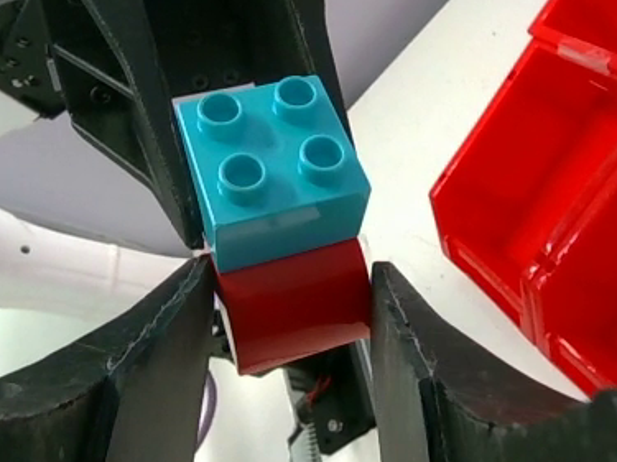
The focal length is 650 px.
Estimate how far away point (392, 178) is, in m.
0.654
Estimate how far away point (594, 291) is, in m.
0.396
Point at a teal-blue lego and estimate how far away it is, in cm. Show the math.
Location: (278, 176)
Edges: (256, 88), (298, 252)
Span in the image = √((298 − 256)² + (252 − 88)²) = 169 px
Actual span ≈ 3.6 cm
Distance from the camera = focal length × actual span / span in the image = 650 × 3.6 / 169 = 13.8 cm
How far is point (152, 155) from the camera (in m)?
0.153
